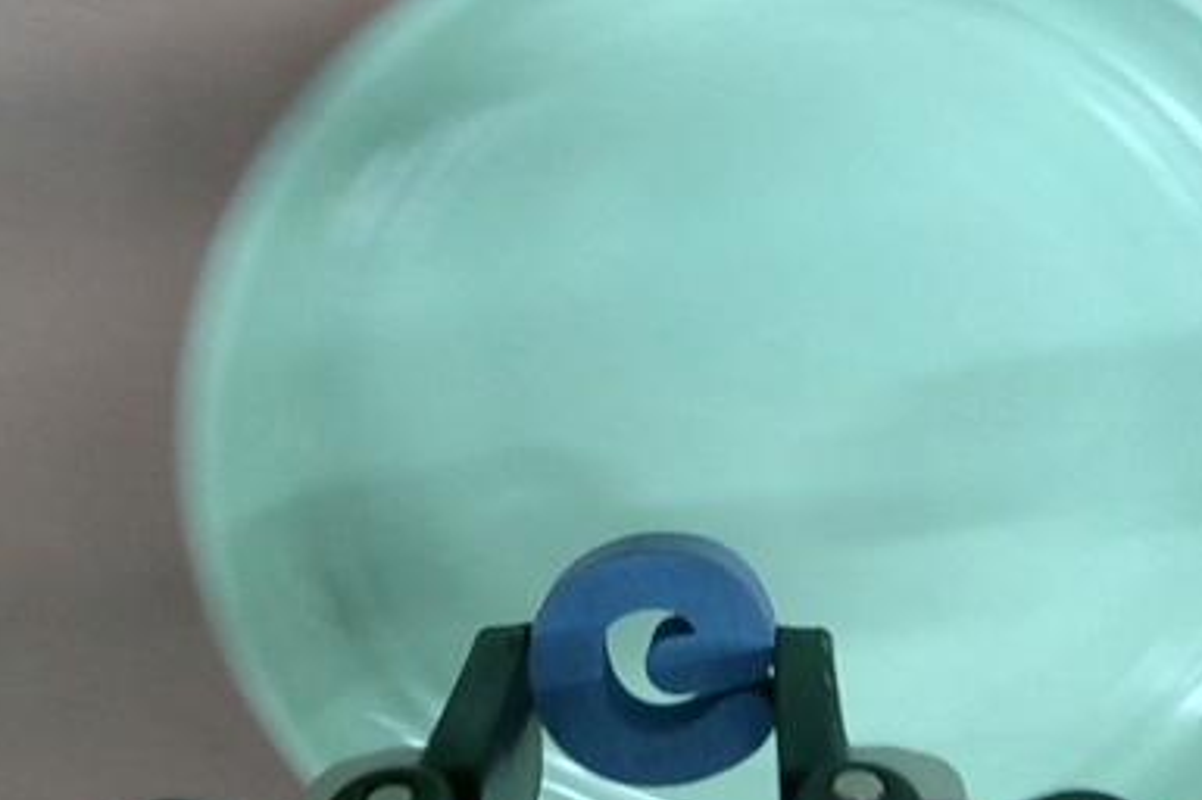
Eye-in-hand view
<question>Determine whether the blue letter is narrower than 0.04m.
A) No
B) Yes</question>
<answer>B</answer>
